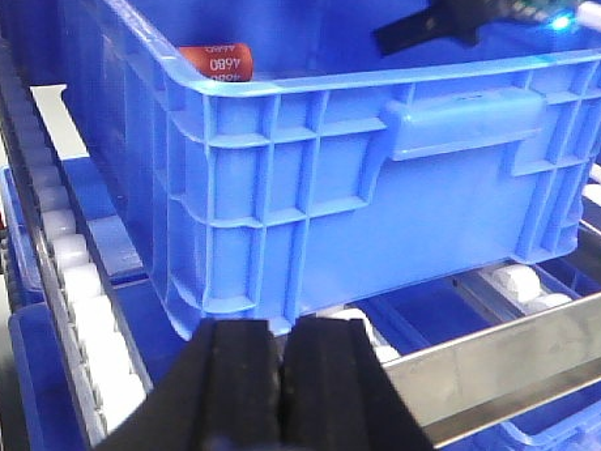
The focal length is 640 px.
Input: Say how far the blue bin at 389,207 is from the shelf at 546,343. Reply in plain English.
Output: Straight-line distance, the blue bin at 389,207 to the shelf at 546,343: 12.5 centimeters.
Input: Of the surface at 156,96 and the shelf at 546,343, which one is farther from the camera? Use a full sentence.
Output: For the shelf at 546,343 versus the surface at 156,96, the deeper object is the shelf at 546,343.
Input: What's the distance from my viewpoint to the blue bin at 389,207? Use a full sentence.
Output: The blue bin at 389,207 lies at roughly 38.9 centimeters from the camera.
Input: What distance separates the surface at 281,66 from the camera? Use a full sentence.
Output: The surface at 281,66 appears at a camera distance of 75.4 centimeters.
